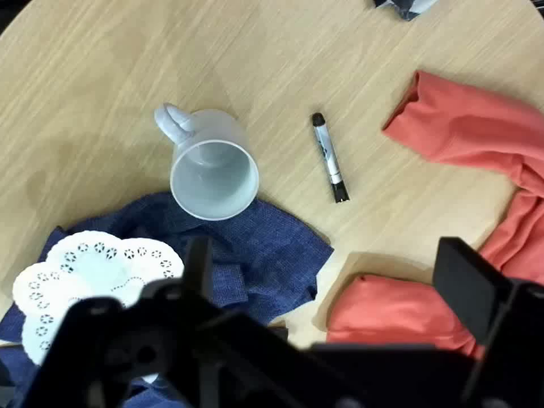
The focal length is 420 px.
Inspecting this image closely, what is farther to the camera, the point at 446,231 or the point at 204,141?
the point at 446,231

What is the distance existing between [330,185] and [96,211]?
0.32 m

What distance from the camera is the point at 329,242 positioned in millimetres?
627

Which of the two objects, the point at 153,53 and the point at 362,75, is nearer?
the point at 153,53

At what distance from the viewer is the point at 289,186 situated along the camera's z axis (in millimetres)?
569

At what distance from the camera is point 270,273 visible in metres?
0.61

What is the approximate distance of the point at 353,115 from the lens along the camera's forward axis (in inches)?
21.14

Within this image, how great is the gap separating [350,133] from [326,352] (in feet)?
1.57

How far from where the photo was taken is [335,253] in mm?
638

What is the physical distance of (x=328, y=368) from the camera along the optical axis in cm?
7.9

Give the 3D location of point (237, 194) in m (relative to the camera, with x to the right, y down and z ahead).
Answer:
(-0.039, -0.010, 0.453)

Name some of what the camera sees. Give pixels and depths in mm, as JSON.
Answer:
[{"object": "marker", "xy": [328, 157], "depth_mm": 543}]

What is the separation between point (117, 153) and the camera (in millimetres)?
505

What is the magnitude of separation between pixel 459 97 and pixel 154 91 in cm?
37.1

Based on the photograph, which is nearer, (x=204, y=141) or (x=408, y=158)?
(x=204, y=141)

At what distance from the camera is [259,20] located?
1.522 ft

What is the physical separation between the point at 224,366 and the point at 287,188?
0.49 m

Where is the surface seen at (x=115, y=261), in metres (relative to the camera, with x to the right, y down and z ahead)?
(-0.184, 0.068, 0.476)
